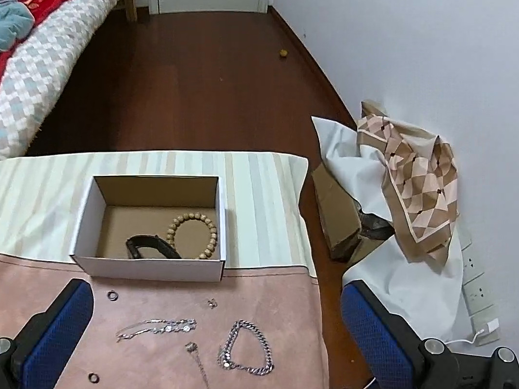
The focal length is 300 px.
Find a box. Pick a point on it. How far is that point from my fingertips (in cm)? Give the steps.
Where the fingertips would meet: pixel (218, 278), depth ≈ 12.9 cm
Box: pixel (122, 207), depth ≈ 43.8 cm
Forward = object depth − fingertip depth = 43.8 − 12.9 = 30.9 cm
Right of the fingertips ≈ -14.2 cm
Down from the fingertips ≈ -2.0 cm
Total distance = √(forward² + right² + down²) = √(30.9² + (-14.2)² + (-2.0)²) = 34.1 cm
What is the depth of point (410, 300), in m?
0.605
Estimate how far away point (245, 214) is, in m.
0.442
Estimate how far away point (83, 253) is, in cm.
34.6
